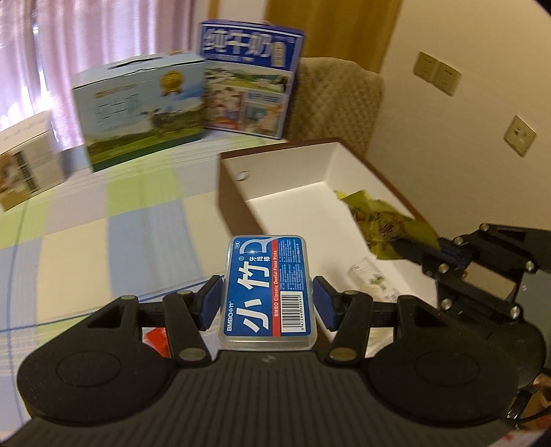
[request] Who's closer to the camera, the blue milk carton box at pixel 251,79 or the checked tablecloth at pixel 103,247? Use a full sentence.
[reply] Comparing the blue milk carton box at pixel 251,79 and the checked tablecloth at pixel 103,247, the smaller distance from the camera belongs to the checked tablecloth.
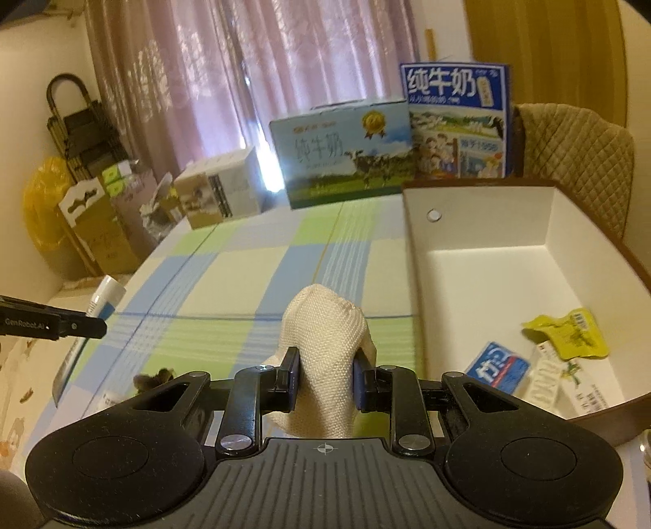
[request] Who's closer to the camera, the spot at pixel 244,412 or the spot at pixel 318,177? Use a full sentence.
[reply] Comparing the spot at pixel 244,412 and the spot at pixel 318,177, the smaller distance from the camera belongs to the spot at pixel 244,412.
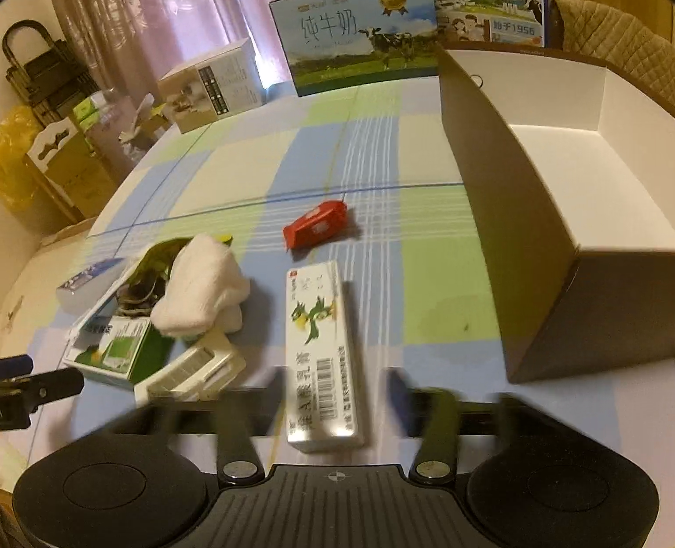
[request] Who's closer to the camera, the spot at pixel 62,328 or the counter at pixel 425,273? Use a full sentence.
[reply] Comparing the spot at pixel 62,328 and the counter at pixel 425,273, the smaller distance from the camera belongs to the counter at pixel 425,273.
